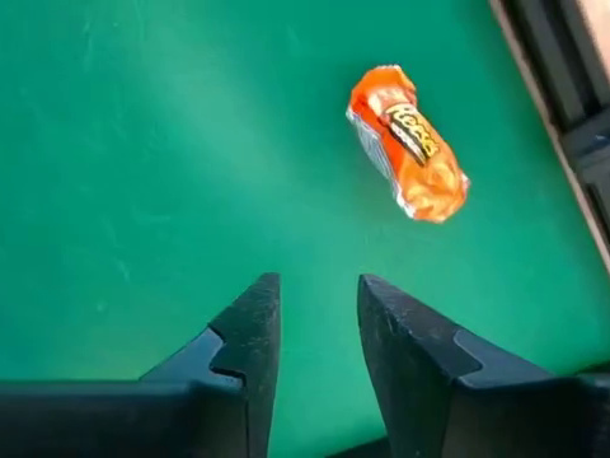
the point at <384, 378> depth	0.09 m.
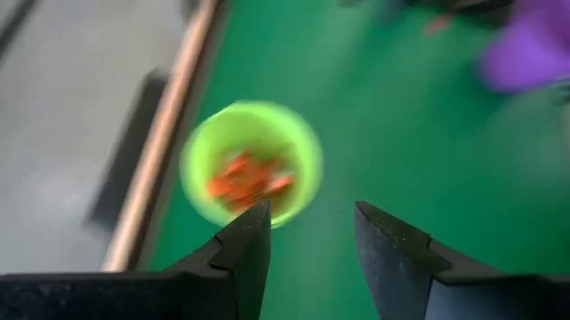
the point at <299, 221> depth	0.43 m.
